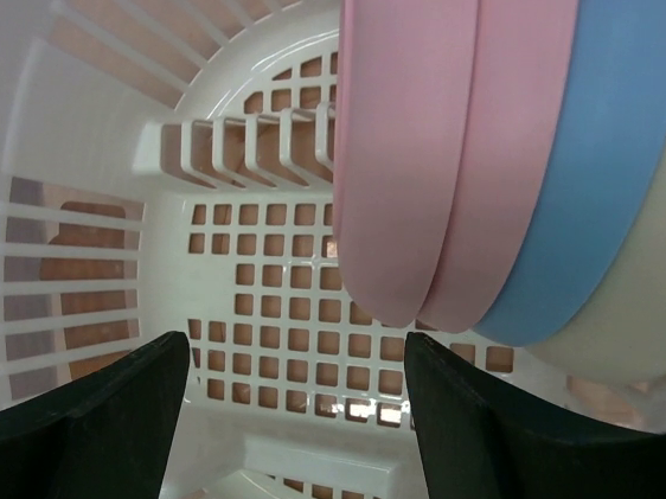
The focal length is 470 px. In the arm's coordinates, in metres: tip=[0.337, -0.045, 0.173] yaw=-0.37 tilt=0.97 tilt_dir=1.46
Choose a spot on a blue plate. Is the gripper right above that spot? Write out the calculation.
Blue plate: pixel (629, 56)
Going straight down, the gripper lands at: (390, 323)
Gap right in the picture ≈ 0.087 m
Gap up in the picture ≈ 0.061 m
Picture right, in the arm's axes = (cos(yaw), sin(yaw)) = (cos(-0.37), sin(-0.37)) = (0.932, -0.362)
Picture up, in the arm's axes = (-sin(yaw), cos(yaw)) = (0.362, 0.932)
Move = gap right * picture right + gap up * picture up = 0.087 * (0.932, -0.362) + 0.061 * (0.362, 0.932) = (0.103, 0.025) m
Target = tip + move = (0.337, -0.045) + (0.103, 0.025) = (0.440, -0.020) m
Length of the move = sqrt(0.103^2 + 0.025^2) = 0.106 m
Lined up (within 0.02 m)? 0.106 >= 0.02, so no
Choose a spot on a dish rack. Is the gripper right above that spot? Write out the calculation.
Dish rack: pixel (132, 151)
Going straight down, the gripper lands at: (390, 323)
Gap right in the picture ≈ -0.166 m
Gap up in the picture ≈ 0.117 m
Picture right, in the arm's axes = (cos(yaw), sin(yaw)) = (cos(-0.37), sin(-0.37)) = (0.932, -0.362)
Picture up, in the arm's axes = (-sin(yaw), cos(yaw)) = (0.362, 0.932)
Move = gap right * picture right + gap up * picture up = -0.166 * (0.932, -0.362) + 0.117 * (0.362, 0.932) = (-0.112, 0.169) m
Target = tip + move = (0.337, -0.045) + (-0.112, 0.169) = (0.225, 0.124) m
Length of the move = sqrt((-0.112)^2 + 0.169^2) = 0.203 m
Lined up (within 0.02 m)? 0.203 >= 0.02, so no
